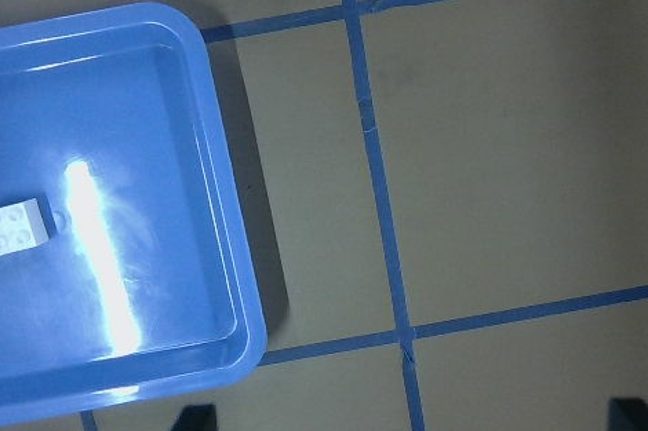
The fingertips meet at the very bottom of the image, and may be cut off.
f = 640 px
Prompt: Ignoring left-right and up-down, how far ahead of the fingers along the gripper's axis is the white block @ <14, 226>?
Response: About 11.1 inches.

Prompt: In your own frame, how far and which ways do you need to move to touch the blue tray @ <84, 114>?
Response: Left by 8.1 inches, up by 2.9 inches, forward by 11.7 inches.

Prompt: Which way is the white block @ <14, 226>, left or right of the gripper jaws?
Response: Left.

